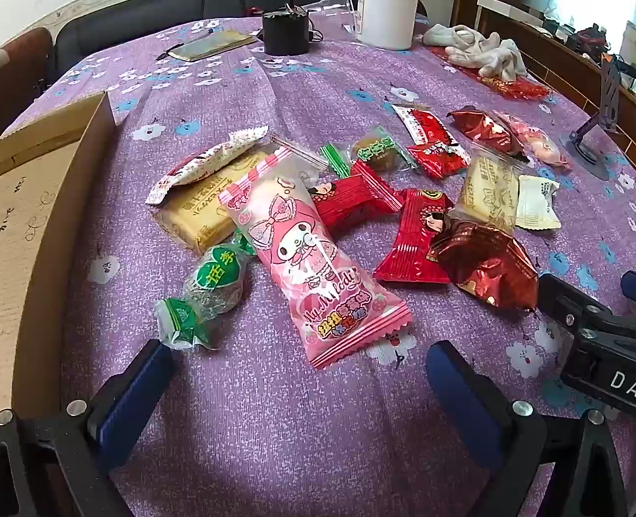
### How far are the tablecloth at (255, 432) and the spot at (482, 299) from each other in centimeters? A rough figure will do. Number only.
11

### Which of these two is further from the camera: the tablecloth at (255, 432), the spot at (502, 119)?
spot at (502, 119)

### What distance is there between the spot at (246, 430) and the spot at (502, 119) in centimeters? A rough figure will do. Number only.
31

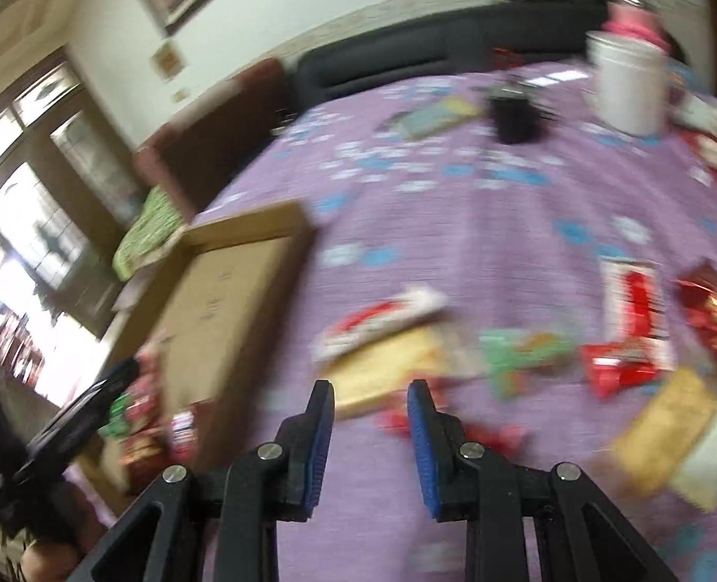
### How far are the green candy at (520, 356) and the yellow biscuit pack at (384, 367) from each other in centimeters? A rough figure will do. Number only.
7

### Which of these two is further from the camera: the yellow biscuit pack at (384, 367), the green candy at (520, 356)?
yellow biscuit pack

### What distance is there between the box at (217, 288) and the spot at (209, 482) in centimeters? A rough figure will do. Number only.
27

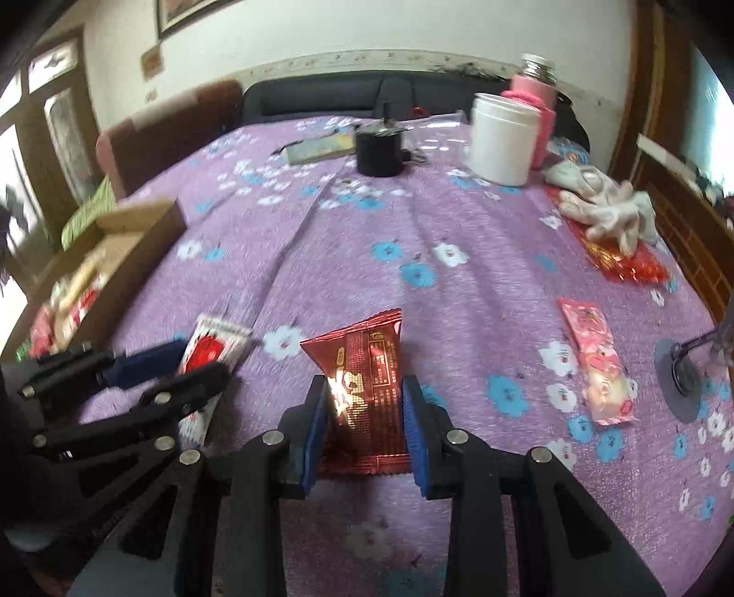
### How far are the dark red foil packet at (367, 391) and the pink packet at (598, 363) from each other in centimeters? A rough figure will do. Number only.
14

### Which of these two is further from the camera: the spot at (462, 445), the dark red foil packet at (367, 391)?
dark red foil packet at (367, 391)

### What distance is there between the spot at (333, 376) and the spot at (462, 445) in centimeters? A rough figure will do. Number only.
6

